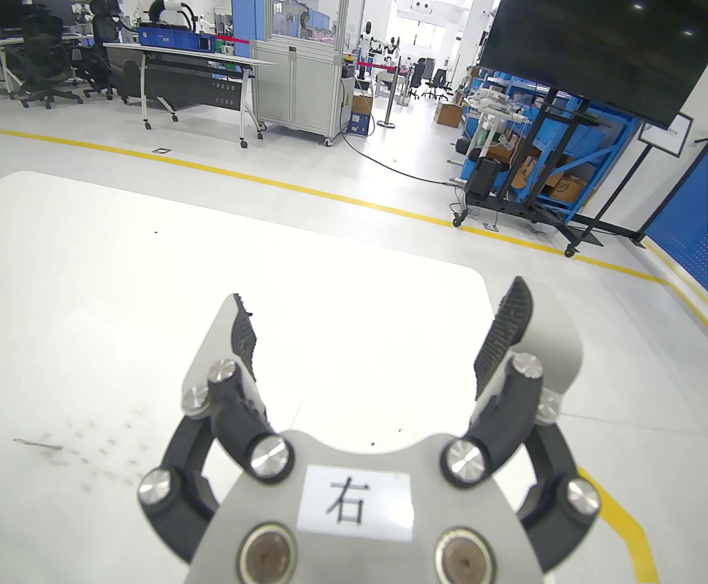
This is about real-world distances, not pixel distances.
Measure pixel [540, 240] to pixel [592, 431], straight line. 1.53 m
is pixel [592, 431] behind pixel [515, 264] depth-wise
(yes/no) No
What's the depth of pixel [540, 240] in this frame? 2.10 m
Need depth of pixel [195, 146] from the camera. 2.41 m
